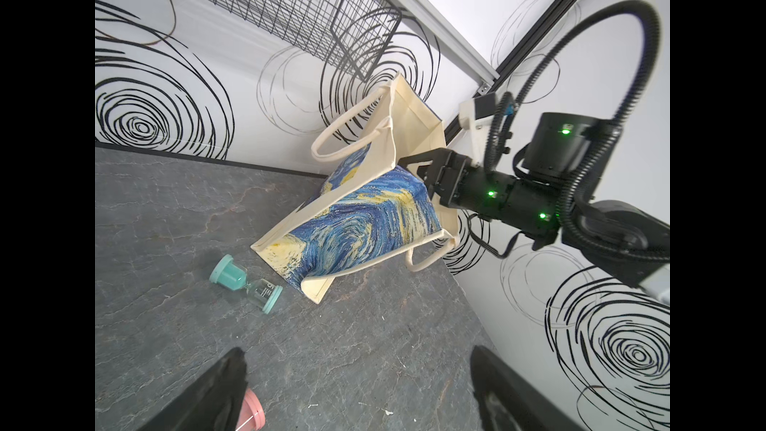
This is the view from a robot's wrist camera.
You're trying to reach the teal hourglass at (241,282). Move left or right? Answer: Left
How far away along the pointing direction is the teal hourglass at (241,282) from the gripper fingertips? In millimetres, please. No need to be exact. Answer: 228 mm
